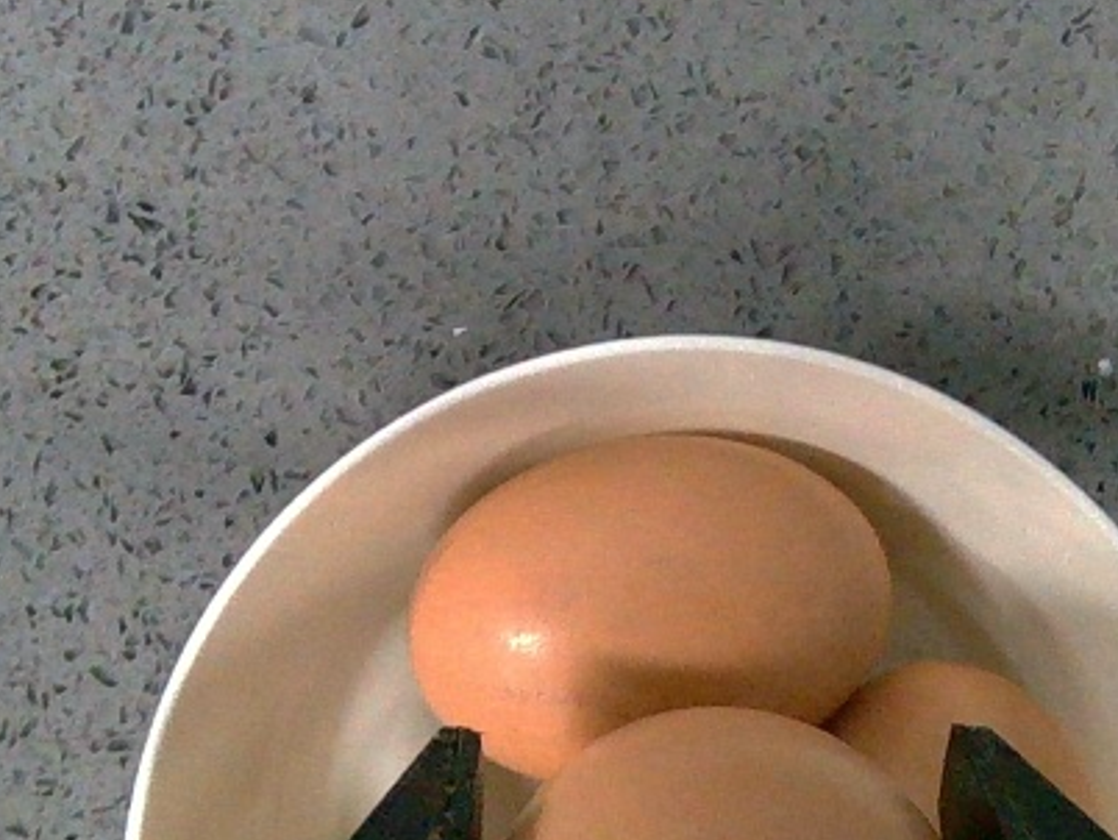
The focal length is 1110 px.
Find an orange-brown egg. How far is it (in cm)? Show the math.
Position in the image: (641, 577)
Opposite edges: (413, 641), (880, 548)
Apparent span = sqrt((880 - 413)**2 + (641 - 548)**2) = 476 px
Real span ~ 5.5 cm
Distance = focal length * real span / apparent span = 1110 * 5.5 / 476 = 12.8 cm
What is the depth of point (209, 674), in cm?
11.5
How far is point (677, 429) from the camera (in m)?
0.13
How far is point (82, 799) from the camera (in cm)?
15.8
